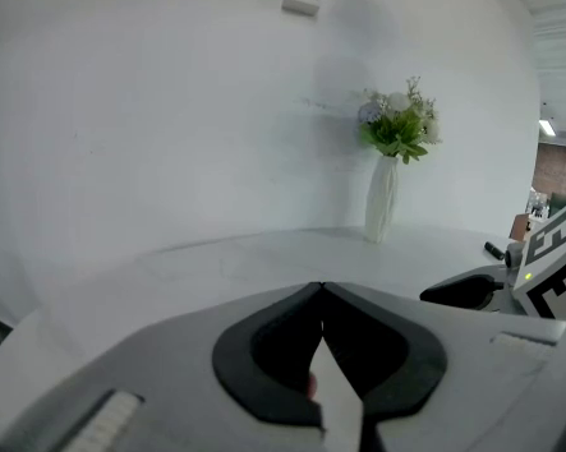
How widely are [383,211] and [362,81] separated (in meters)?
0.337

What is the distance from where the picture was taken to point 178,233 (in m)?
0.453

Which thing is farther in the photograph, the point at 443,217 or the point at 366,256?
the point at 443,217

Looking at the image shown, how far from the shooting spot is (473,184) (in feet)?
1.859

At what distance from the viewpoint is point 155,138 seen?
1.191 feet

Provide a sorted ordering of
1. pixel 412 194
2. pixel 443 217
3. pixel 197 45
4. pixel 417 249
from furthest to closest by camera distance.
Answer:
pixel 443 217 → pixel 412 194 → pixel 417 249 → pixel 197 45

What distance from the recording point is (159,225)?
43.9cm

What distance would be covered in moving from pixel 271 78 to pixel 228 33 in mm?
144

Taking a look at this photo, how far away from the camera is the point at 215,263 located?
0.353 m

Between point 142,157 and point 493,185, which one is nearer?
point 142,157

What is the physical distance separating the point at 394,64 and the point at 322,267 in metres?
0.561

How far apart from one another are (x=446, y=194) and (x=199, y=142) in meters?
0.813

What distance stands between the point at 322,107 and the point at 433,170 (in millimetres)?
446

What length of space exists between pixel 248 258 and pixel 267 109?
31.5 cm

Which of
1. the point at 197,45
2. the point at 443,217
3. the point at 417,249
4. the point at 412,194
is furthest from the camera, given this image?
the point at 443,217

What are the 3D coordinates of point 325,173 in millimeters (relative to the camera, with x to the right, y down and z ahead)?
(102, -130, 452)

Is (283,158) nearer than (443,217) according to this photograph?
Yes

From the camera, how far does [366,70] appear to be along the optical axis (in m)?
0.355

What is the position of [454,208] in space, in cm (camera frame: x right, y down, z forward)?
(68.5, -4.4, 59.0)

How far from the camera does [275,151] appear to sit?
413 millimetres

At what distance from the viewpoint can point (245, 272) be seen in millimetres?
336

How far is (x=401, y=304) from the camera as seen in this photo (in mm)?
77

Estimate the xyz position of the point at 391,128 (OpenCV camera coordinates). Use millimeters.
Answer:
(225, -202, 325)
